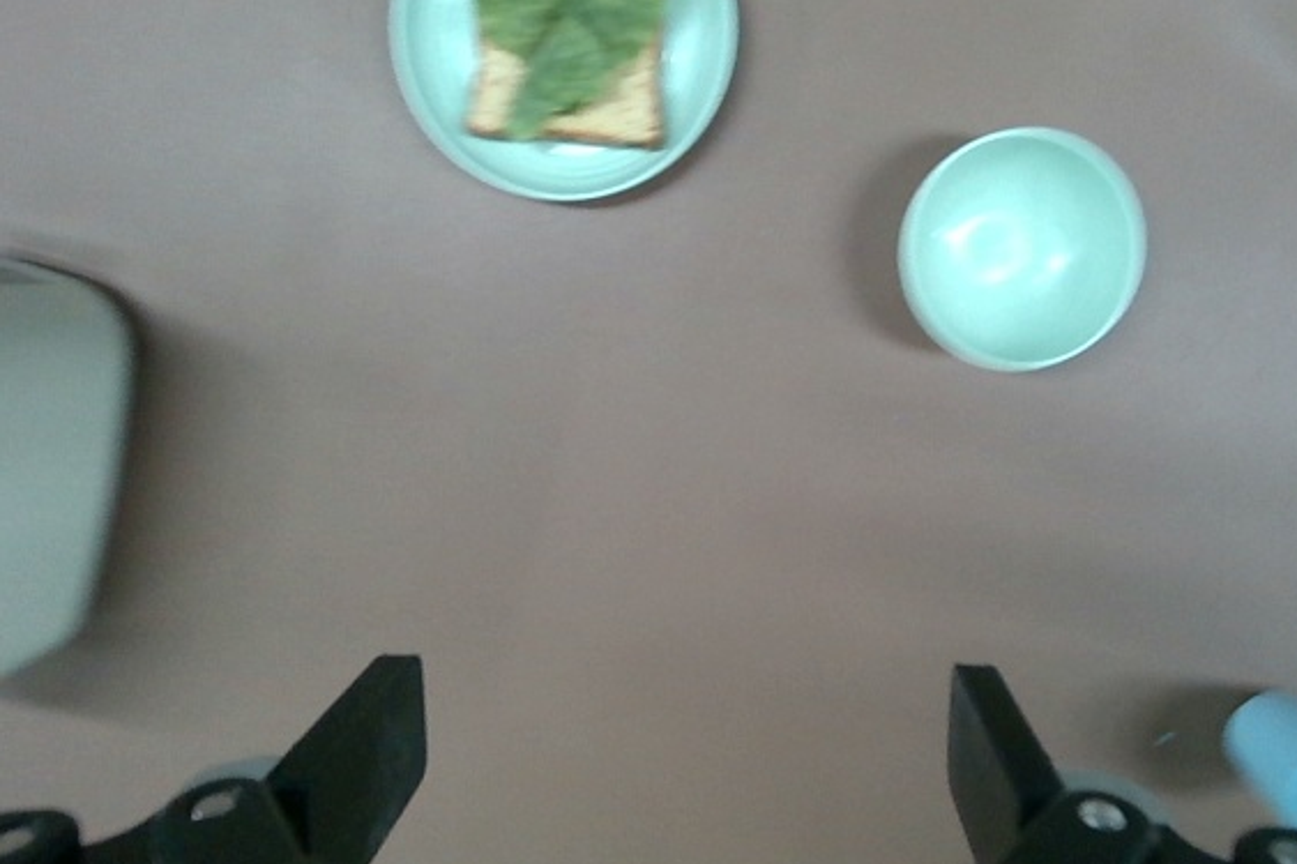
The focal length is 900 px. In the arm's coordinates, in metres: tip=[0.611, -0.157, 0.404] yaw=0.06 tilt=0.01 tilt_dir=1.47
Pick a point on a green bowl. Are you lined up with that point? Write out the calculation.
Green bowl: pixel (1021, 245)
Spot straight below the gripper: (728, 423)
Offset right in the picture ≈ 0.183 m
Offset up in the picture ≈ 0.107 m
Picture right, in the arm's axes = (cos(yaw), sin(yaw)) = (cos(0.06), sin(0.06)) = (0.998, 0.060)
Picture up, in the arm's axes = (-sin(yaw), cos(yaw)) = (-0.060, 0.998)
Move = offset right × picture right + offset up × picture up = 0.183 × (0.998, 0.060) + 0.107 × (-0.060, 0.998) = (0.176, 0.118) m
Target = tip + move = (0.611, -0.157) + (0.176, 0.118) = (0.787, -0.039) m
Length of the move = √(0.176² + 0.118²) = 0.212 m
Lined up (within 0.02 m)? 0.212 ≥ 0.02, so no
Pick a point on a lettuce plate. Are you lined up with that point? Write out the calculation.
Lettuce plate: pixel (565, 21)
Spot straight below the gripper: (728, 423)
Offset right in the picture ≈ -0.086 m
Offset up in the picture ≈ 0.237 m
Picture right, in the arm's axes = (cos(yaw), sin(yaw)) = (cos(0.06), sin(0.06)) = (0.998, 0.060)
Picture up, in the arm's axes = (-sin(yaw), cos(yaw)) = (-0.060, 0.998)
Move = offset right × picture right + offset up × picture up = -0.086 × (0.998, 0.060) + 0.237 × (-0.060, 0.998) = (-0.100, 0.231) m
Target = tip + move = (0.611, -0.157) + (-0.100, 0.231) = (0.511, 0.074) m
Length of the move = √((-0.100)² + 0.231²) = 0.252 m
Lined up (within 0.02 m)? 0.252 ≥ 0.02, so no
